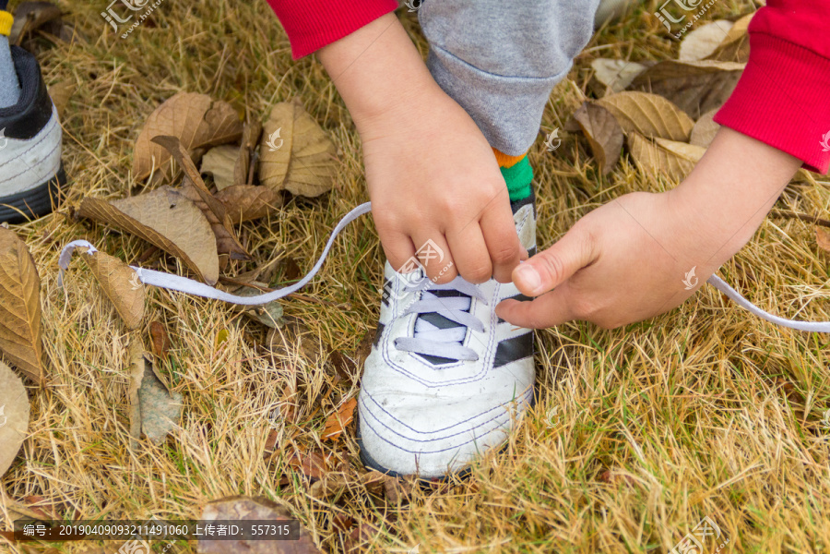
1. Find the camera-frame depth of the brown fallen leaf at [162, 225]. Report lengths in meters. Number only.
0.366
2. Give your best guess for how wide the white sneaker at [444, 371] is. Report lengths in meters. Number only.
0.074
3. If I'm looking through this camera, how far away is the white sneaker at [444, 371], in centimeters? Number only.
34.1
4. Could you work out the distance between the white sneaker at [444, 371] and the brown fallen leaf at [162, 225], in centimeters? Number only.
15.1
